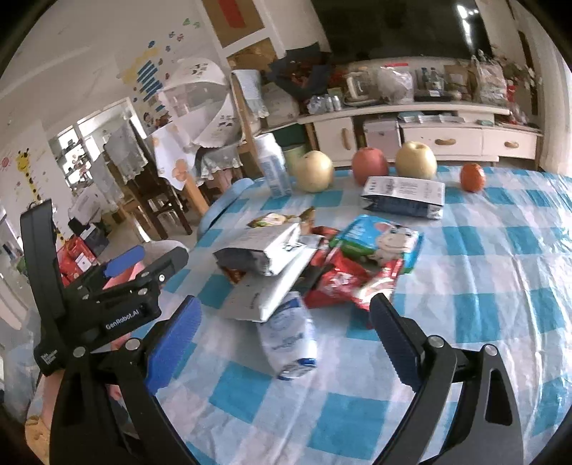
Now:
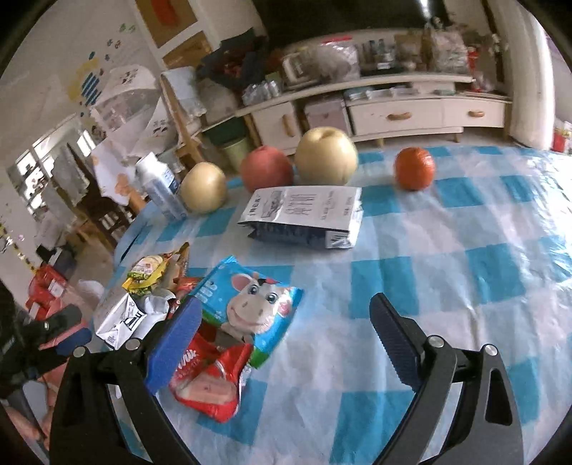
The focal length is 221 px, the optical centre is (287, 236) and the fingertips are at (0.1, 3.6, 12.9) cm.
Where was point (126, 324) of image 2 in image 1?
[286, 250]
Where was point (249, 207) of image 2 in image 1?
[368, 187]
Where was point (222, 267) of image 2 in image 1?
[365, 218]
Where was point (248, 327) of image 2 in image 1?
[398, 249]
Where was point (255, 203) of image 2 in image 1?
[373, 184]
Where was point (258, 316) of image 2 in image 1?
[404, 243]
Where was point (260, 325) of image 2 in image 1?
[407, 248]
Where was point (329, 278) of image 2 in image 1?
[430, 235]
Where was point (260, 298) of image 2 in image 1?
[401, 235]
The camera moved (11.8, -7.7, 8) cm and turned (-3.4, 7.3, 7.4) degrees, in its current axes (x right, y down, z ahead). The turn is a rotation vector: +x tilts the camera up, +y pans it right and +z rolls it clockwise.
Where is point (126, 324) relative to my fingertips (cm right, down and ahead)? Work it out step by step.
Same point in image 1: (286, 250)
Lens distortion: too large to triangulate
Depth ≈ 14.7 cm
Right of the camera ≈ -14.6 cm
Down from the camera ≈ 7.9 cm
From the fingertips = (right, down, depth) − fingertips = (-14.6, 7.9, 14.7) − (0.1, 3.6, 12.9) = (-14.7, 4.3, 1.8) cm
Would closing now pinch that exact spot? no
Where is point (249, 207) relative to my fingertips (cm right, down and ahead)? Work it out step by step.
Same point in image 1: (368, 187)
Lens distortion: too large to triangulate
Depth ≈ 25.5 cm
Right of the camera = (x − centre x) × depth / focal length = (249 − 287) × 25.5 / 221 = -4.4 cm
Down from the camera = (y − centre y) × depth / focal length = (207 − 236) × 25.5 / 221 = -3.3 cm
From the fingertips = (right, down, depth) − fingertips = (-4.4, -3.3, 25.5) − (0.1, 3.6, 12.9) = (-4.5, -6.9, 12.6) cm
Would closing now pinch that exact spot? no
